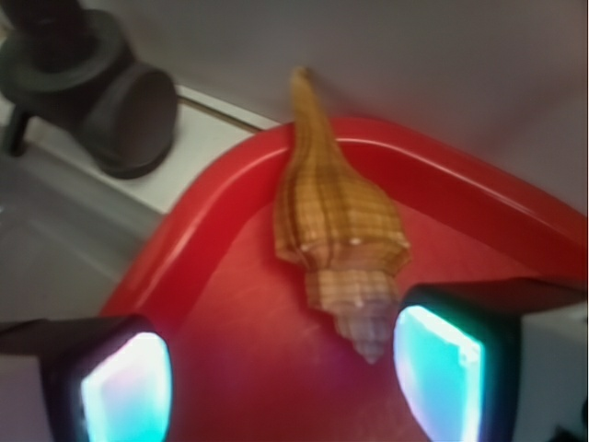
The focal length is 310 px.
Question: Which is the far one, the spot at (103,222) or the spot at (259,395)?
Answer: the spot at (103,222)

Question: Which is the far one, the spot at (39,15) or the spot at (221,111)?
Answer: the spot at (221,111)

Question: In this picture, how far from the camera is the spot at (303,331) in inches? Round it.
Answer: 4 inches

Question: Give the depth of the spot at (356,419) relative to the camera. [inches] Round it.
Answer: 3 inches

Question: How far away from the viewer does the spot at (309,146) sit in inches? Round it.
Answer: 4 inches

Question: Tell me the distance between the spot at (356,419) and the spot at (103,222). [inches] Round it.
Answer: 4 inches

